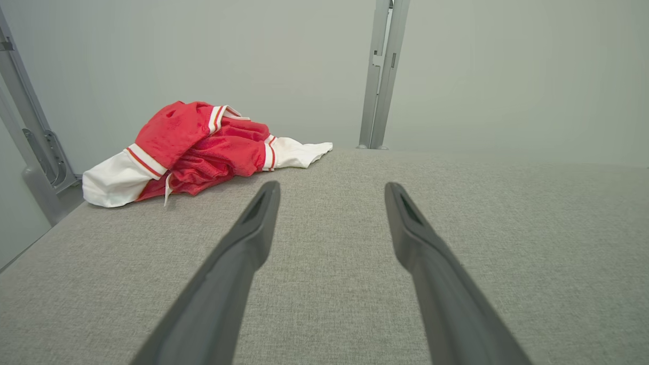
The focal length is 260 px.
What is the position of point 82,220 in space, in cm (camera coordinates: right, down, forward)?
(-27.7, 4.3, 29.0)

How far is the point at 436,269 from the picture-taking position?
0.220ft

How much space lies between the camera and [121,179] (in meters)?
0.288

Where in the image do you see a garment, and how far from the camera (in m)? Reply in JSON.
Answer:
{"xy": [196, 150], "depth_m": 0.308}

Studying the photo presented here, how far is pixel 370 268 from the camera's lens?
0.778ft

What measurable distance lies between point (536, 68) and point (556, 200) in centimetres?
51.3

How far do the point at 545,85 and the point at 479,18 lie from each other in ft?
0.899

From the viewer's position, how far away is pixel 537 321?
203mm

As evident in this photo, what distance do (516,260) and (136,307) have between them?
339 millimetres

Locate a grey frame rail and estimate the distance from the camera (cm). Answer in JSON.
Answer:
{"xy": [34, 136], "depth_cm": 75.3}

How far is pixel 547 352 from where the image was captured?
0.606 feet

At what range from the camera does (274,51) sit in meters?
0.659

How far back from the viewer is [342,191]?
33.4 cm

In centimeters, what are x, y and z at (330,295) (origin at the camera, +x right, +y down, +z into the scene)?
(0.5, 9.2, 21.4)

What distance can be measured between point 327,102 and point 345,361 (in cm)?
65.0

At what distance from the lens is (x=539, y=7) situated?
58.7 centimetres

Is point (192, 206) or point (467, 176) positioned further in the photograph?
point (467, 176)

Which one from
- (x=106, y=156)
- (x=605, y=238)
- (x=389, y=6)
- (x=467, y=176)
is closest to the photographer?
(x=605, y=238)
